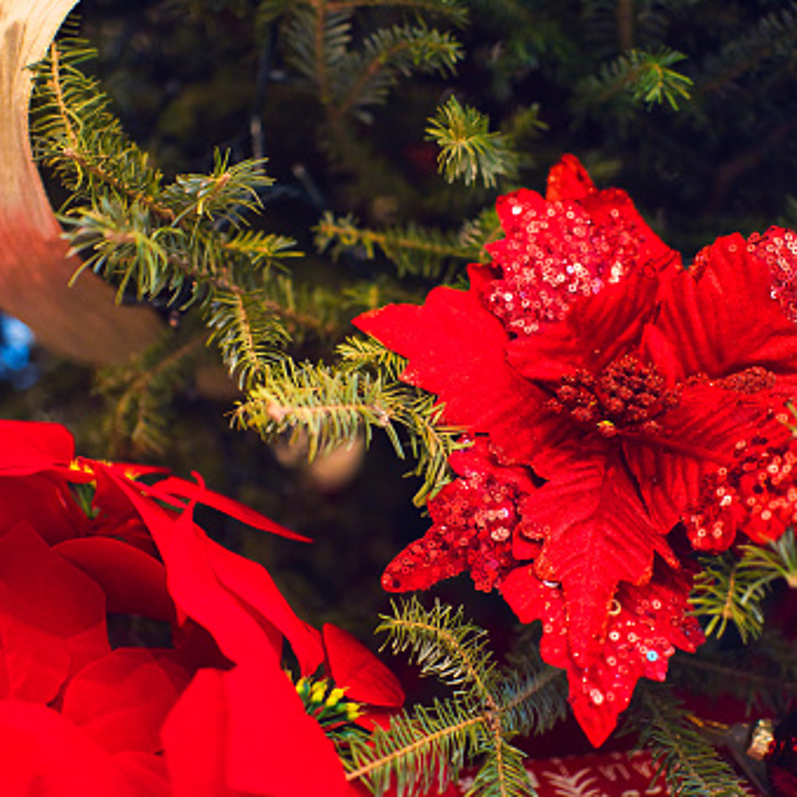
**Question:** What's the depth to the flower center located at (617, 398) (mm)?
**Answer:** 502mm.

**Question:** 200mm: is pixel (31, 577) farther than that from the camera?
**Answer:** Yes.

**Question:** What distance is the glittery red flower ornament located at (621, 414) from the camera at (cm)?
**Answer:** 50.5cm.

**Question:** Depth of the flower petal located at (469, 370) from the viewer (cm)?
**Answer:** 51.0cm.

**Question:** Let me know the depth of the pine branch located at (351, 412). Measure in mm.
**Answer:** 491mm.

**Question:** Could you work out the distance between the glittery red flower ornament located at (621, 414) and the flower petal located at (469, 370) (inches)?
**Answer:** 2.6in.

